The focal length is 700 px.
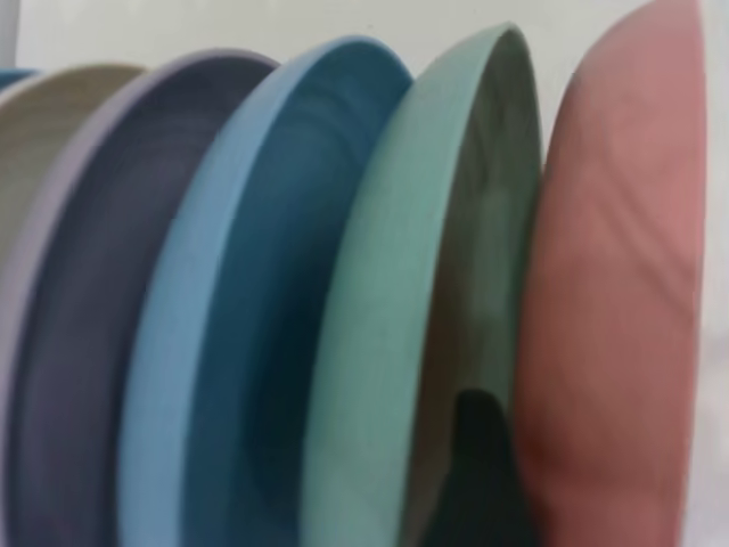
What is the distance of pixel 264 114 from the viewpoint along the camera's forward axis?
15.4 centimetres

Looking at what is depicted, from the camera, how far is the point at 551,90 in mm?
304

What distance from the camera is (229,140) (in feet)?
0.498

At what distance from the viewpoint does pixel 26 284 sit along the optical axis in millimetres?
138

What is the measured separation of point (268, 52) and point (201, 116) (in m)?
0.171

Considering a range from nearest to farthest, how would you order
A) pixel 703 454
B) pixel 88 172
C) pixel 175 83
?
1. pixel 88 172
2. pixel 175 83
3. pixel 703 454

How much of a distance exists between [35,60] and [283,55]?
14.5 cm

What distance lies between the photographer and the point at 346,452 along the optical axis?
0.356 ft

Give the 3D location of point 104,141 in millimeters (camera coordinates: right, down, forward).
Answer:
(-60, -31, 157)

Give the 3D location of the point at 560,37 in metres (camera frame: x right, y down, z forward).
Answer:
(0.081, -0.106, 0.304)

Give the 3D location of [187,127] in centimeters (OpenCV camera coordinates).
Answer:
(-4.9, -4.1, 18.4)

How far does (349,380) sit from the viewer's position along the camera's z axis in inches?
4.35

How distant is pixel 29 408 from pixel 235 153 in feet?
0.214

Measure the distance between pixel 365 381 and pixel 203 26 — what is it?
0.978 feet

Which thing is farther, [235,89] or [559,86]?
[559,86]

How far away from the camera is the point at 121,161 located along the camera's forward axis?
0.533 ft

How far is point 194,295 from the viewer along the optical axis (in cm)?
13.0

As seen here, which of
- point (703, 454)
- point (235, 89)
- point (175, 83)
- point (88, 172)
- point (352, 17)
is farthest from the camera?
point (352, 17)

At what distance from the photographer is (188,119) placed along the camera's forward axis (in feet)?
0.604

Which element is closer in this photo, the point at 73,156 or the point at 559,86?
the point at 73,156

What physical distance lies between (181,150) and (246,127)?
0.121 ft

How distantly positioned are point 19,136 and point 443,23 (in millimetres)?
202

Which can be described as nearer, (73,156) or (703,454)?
(73,156)
